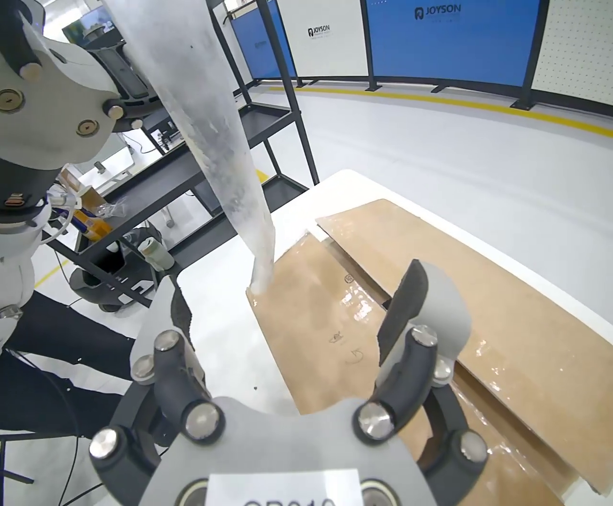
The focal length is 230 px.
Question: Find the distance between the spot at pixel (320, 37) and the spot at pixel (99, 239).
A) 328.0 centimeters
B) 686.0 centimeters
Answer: A

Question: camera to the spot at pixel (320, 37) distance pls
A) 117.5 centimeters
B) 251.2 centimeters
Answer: B

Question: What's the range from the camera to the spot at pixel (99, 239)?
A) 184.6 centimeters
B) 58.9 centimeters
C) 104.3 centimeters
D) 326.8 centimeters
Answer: B

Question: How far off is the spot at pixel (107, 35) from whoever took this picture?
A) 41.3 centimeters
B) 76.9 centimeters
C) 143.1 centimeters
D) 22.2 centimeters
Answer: A

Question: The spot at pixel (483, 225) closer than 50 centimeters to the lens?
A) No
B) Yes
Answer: A

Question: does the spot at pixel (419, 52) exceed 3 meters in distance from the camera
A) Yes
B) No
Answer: B

